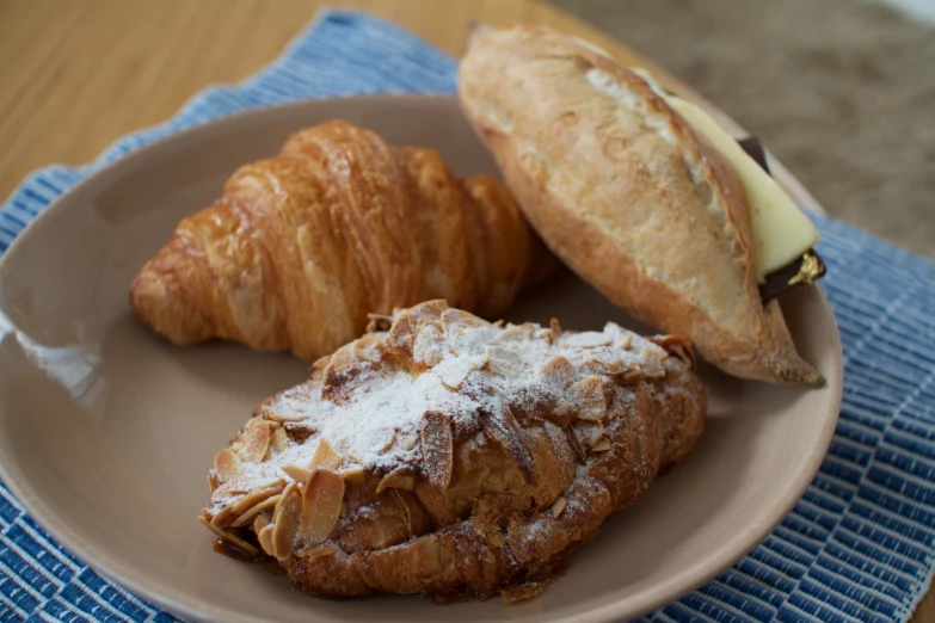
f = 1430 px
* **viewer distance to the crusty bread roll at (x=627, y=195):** 44 centimeters
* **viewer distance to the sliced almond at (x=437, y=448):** 37 centimeters
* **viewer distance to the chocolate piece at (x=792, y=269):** 44 centimeters
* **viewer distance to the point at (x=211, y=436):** 44 centimeters
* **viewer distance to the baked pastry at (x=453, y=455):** 37 centimeters
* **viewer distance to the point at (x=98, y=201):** 48 centimeters
